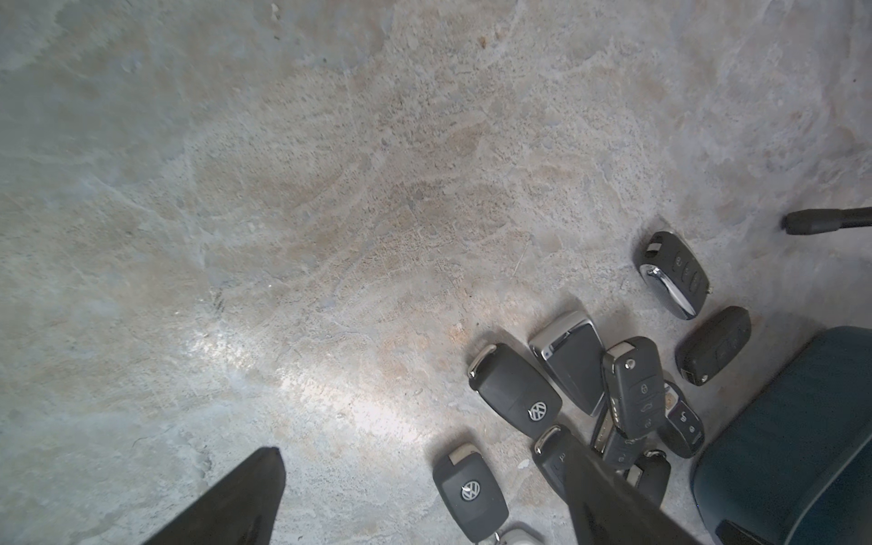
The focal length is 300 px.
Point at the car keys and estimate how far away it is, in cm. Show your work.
Position in the image: (514, 389)
Edges: (495, 411), (534, 368)
Size in pixels = sqrt((534 - 495)^2 + (411 - 368)^2) = 58 px
True size: about 3.2 cm
Distance = focal length * true size / size in pixels = 300 * 3.2 / 58 = 16.6 cm
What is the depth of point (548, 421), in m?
0.189
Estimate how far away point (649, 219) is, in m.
0.200
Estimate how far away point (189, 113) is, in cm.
11.8
